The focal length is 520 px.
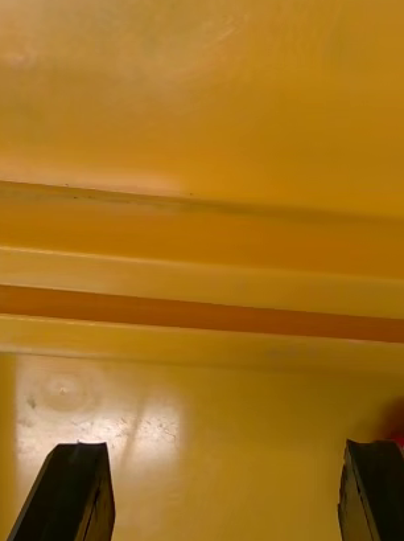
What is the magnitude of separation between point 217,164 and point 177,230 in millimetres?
44

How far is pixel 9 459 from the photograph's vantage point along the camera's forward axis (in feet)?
0.947

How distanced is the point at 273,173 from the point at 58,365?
142 millimetres

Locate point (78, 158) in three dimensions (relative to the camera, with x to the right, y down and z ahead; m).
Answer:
(-0.054, -0.050, 0.228)

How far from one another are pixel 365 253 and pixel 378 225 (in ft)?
0.130

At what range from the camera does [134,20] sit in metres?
0.206

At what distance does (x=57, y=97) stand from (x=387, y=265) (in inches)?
5.98

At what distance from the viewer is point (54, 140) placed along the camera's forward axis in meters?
0.226

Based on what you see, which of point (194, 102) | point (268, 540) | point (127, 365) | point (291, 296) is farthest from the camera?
point (268, 540)

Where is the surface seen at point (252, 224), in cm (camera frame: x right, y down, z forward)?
(2.1, -2.0, 21.7)

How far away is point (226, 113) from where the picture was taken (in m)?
0.219

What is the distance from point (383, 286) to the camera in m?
0.176

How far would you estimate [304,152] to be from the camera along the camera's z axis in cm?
22.4

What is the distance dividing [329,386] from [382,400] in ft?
0.094

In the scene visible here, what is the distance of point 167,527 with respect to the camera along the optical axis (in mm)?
303

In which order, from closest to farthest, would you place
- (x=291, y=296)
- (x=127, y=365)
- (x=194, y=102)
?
(x=291, y=296) → (x=194, y=102) → (x=127, y=365)

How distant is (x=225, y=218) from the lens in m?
0.219

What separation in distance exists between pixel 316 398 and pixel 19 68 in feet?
0.688

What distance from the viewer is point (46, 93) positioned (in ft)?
0.717

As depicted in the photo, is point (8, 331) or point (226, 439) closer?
point (8, 331)

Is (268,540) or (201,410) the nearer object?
(201,410)

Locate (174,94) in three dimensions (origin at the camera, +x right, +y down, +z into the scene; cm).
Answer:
(-1.2, -7.5, 21.7)

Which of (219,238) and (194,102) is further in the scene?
(194,102)
